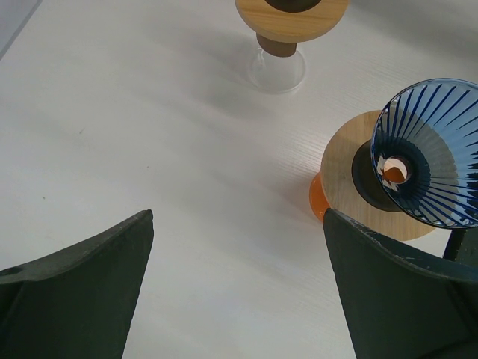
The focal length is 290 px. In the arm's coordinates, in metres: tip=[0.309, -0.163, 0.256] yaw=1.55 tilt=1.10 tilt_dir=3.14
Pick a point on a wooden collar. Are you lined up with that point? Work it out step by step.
Wooden collar: at (293, 18)
Where the gripper would land, going straight down: (248, 235)
Gap right in the image: about 0.051 m
Gap up in the image: about 0.205 m
Image right, in the arm's axes = (cos(yaw), sin(yaw)) = (cos(1.55), sin(1.55)) = (0.021, 1.000)
Image up, in the arm's axes = (-sin(yaw), cos(yaw)) = (-1.000, 0.021)
Move = gap right * image right + gap up * image up = 0.051 * (0.021, 1.000) + 0.205 * (-1.000, 0.021) = (-0.204, 0.055) m
Target = tip + move = (0.309, -0.163) + (-0.204, 0.055) = (0.105, -0.108) m
Distance to move = sqrt((-0.204)^2 + 0.055^2) = 0.211 m
Lined up (within 0.02 m)? 0.211 >= 0.02, so no
